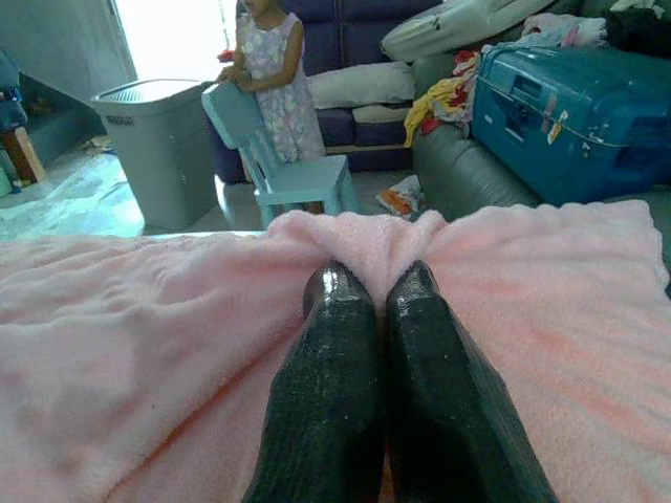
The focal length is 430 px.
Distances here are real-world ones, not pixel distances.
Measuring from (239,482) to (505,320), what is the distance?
7.5cm

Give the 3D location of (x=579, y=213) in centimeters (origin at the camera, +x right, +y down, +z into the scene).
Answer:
(8.7, -1.1, 15.2)

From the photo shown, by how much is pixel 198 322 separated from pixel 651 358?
11.1 cm

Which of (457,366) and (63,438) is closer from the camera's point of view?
(457,366)

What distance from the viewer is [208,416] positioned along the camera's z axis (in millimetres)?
95

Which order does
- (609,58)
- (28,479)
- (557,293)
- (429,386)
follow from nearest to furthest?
(429,386)
(28,479)
(557,293)
(609,58)

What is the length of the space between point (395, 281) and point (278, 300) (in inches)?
1.36

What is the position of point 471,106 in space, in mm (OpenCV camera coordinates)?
(451, -464, 1424)

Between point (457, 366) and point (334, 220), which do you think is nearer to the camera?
point (457, 366)

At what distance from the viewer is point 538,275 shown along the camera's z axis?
0.397 ft

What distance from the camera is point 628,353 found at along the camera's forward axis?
104mm

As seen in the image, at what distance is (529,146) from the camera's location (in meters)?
0.98

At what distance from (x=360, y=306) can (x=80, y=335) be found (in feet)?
0.28

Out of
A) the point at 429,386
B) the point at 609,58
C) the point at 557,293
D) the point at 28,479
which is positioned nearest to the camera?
the point at 429,386

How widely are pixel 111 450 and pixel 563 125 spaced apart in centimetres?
96.7

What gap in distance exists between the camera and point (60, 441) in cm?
9.3

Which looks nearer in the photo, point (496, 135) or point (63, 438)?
point (63, 438)

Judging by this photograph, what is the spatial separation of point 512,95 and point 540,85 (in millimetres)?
120

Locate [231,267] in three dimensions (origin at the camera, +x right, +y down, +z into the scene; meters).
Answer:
(-0.028, 0.006, 0.112)

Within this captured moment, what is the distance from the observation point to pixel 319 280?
86mm

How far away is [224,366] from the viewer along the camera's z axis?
98 millimetres

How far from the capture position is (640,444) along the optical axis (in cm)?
8.5

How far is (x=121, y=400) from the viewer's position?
0.316 feet
